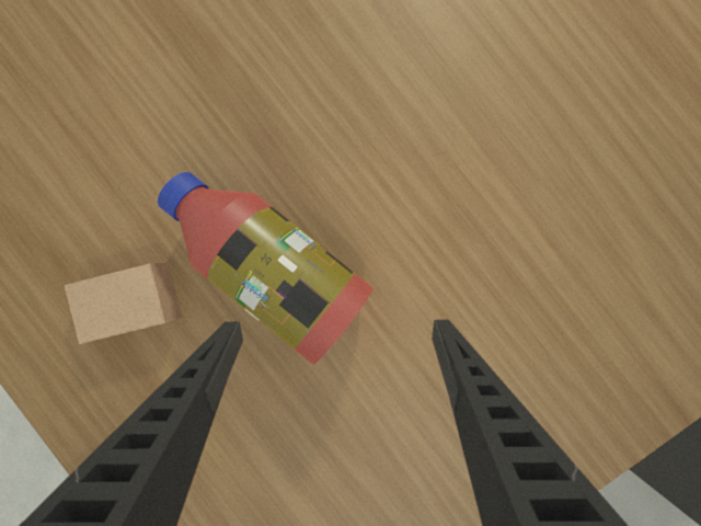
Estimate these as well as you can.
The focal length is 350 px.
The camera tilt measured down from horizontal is 88 degrees.
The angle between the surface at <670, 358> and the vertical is 90 degrees.
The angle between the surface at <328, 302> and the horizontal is 18 degrees.
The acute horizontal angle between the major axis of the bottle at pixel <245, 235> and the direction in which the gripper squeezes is 39 degrees.
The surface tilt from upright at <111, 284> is 90 degrees.
